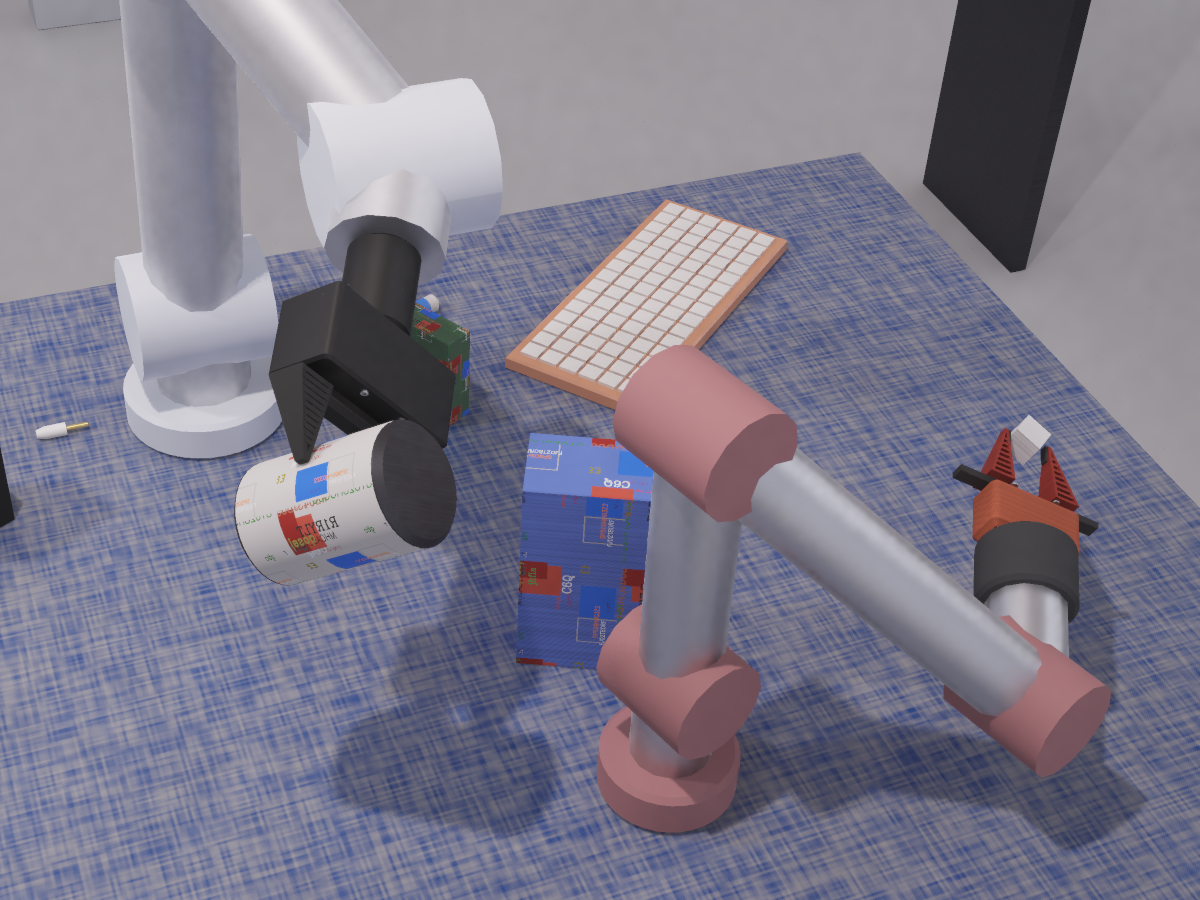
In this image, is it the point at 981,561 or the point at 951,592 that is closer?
the point at 951,592

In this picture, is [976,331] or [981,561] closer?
[981,561]

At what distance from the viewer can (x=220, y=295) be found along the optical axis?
141.7cm

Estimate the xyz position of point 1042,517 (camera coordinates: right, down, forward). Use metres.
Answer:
(0.306, 0.047, 1.283)

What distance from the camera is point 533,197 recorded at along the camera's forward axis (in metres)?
3.562

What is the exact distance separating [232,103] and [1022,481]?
69.7 cm

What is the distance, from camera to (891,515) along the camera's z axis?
1481 mm

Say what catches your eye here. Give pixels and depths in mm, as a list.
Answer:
- block (1027, 439): 1332 mm
- box (579, 547): 1259 mm

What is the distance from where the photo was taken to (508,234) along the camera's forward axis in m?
1.759

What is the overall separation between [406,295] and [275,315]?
1.135ft

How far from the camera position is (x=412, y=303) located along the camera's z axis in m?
1.130

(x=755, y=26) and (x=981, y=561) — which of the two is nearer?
(x=981, y=561)

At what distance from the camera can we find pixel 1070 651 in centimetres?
137.6

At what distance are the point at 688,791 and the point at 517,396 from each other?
46.8cm

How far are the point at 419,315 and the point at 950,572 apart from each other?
47.0 centimetres

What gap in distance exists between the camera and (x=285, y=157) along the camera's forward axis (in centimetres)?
362.3

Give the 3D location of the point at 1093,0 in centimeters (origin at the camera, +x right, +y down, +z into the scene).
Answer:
(115.6, -105.2, 434.7)

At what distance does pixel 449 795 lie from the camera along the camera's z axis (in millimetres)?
1240
